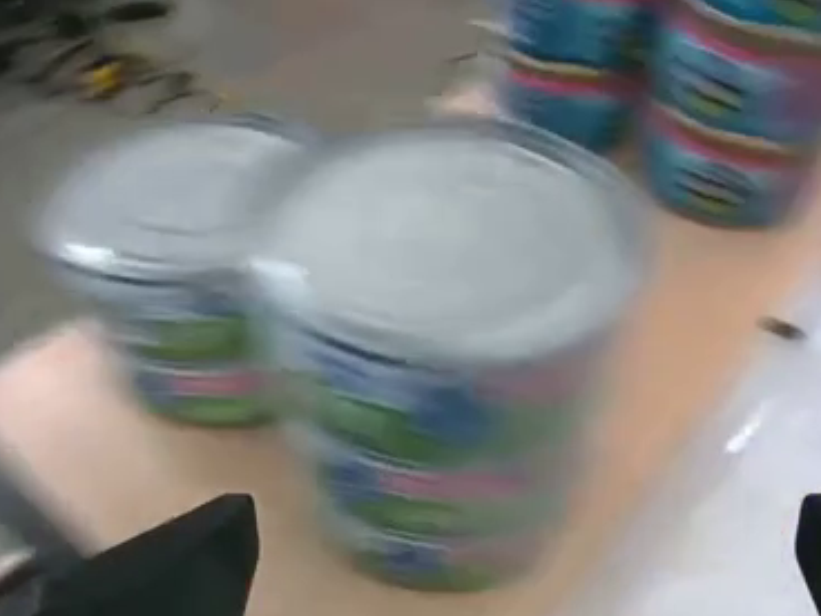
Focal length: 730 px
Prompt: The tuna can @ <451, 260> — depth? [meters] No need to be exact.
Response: ~0.14 m.

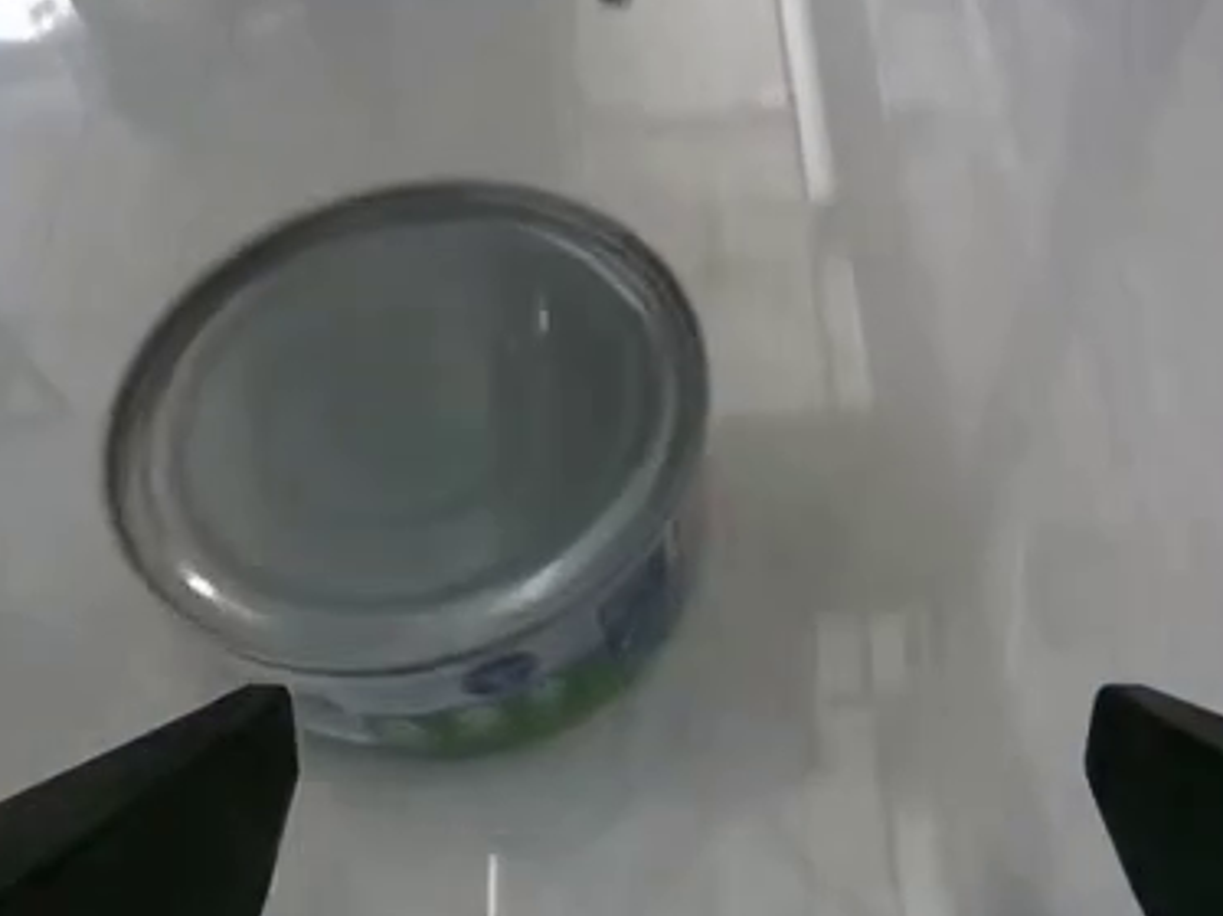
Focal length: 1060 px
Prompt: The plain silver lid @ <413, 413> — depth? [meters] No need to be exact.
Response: ~0.14 m.

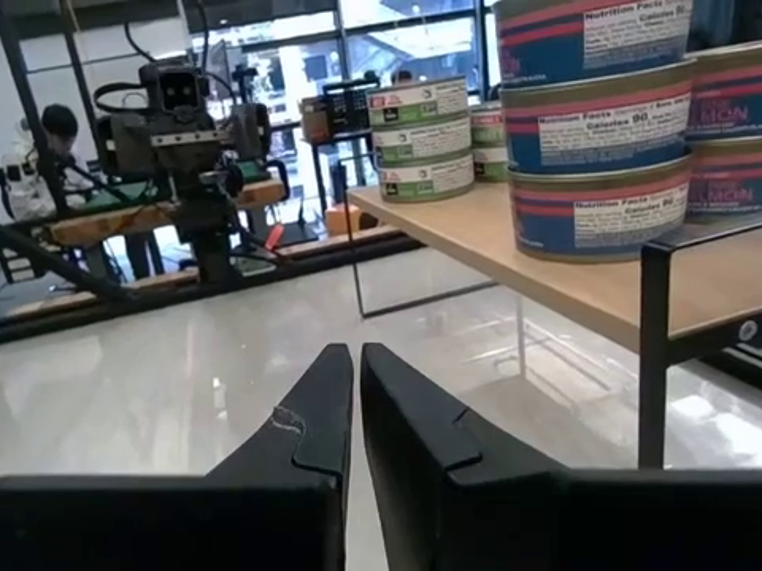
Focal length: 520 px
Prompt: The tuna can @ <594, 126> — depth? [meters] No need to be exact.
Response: ~0.23 m.

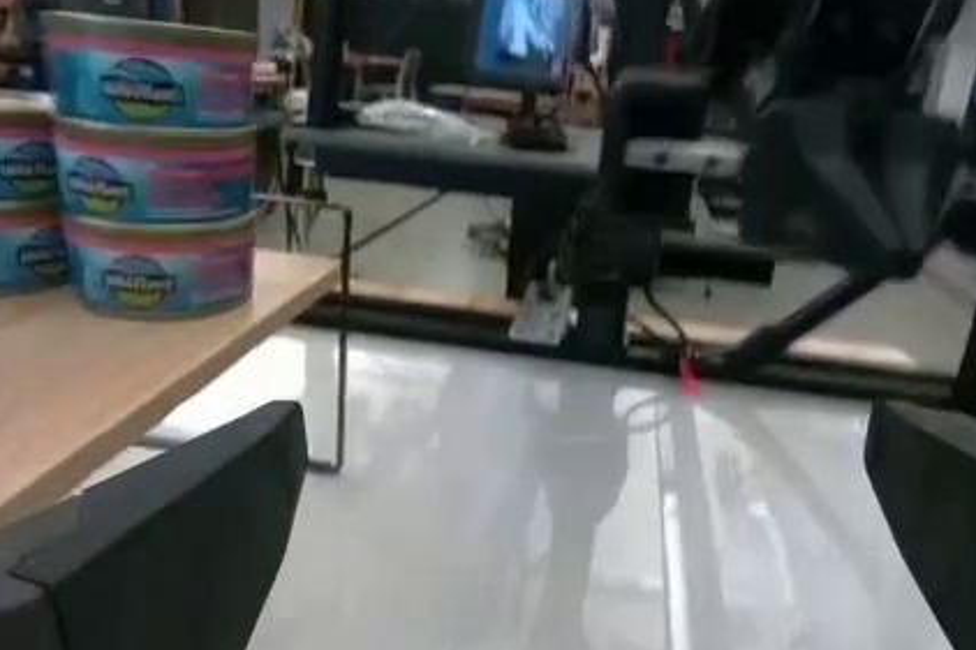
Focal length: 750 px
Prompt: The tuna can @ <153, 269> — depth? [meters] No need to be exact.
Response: ~0.32 m.

